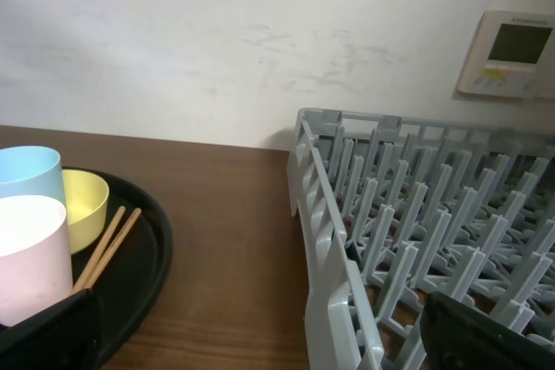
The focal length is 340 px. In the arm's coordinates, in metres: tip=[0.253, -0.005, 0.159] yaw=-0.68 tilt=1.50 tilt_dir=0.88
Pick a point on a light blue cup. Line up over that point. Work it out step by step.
Light blue cup: at (13, 171)
Where the gripper would land: below the picture
Gap right in the picture ≈ -0.248 m
Gap up in the picture ≈ 0.239 m
Picture right, in the arm's axes = (cos(yaw), sin(yaw)) = (cos(-0.68), sin(-0.68)) = (0.778, -0.629)
Picture up, in the arm's axes = (-sin(yaw), cos(yaw)) = (0.629, 0.778)
Move = gap right × picture right + gap up × picture up = -0.248 × (0.778, -0.629) + 0.239 × (0.629, 0.778) = (-0.043, 0.342) m
Goal = tip + move = (0.253, -0.005) + (-0.043, 0.342) = (0.210, 0.337) m
Distance to move = √((-0.043)² + 0.342²) = 0.345 m
Lined up to begin with (within 0.02 m)? 0.345 ≥ 0.02, so no
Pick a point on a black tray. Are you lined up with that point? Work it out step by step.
Black tray: at (131, 280)
Where the gripper would land: below the picture
Gap right in the picture ≈ -0.110 m
Gap up in the picture ≈ 0.167 m
Picture right, in the arm's axes = (cos(yaw), sin(yaw)) = (cos(-0.68), sin(-0.68)) = (0.778, -0.629)
Picture up, in the arm's axes = (-sin(yaw), cos(yaw)) = (0.629, 0.778)
Move = gap right × picture right + gap up × picture up = -0.110 × (0.778, -0.629) + 0.167 × (0.629, 0.778) = (0.019, 0.199) m
Goal = tip + move = (0.253, -0.005) + (0.019, 0.199) = (0.272, 0.194) m
Distance to move = √(0.019² + 0.199²) = 0.200 m
Lined up (within 0.02 m)? 0.200 ≥ 0.02, so no
